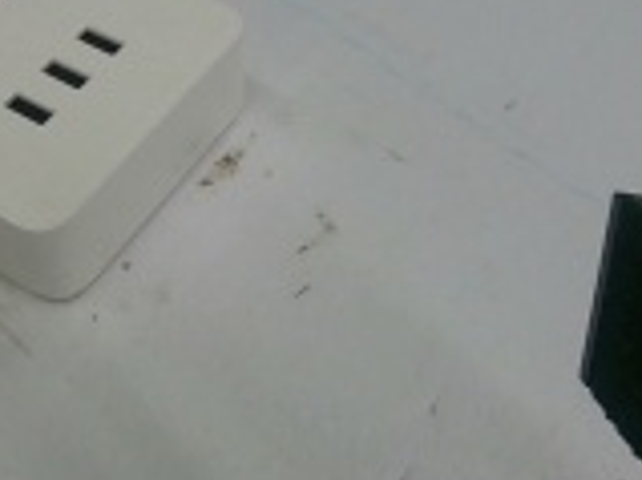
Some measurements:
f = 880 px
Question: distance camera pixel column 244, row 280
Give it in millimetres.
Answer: 220 mm.

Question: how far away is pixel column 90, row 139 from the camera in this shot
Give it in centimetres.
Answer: 20.4 cm.

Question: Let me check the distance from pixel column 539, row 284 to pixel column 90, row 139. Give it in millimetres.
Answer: 116 mm.

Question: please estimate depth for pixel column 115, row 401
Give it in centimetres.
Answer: 19.8 cm.

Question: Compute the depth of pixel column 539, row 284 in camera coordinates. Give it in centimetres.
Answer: 22.9 cm.

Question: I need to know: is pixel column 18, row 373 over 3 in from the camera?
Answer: Yes.

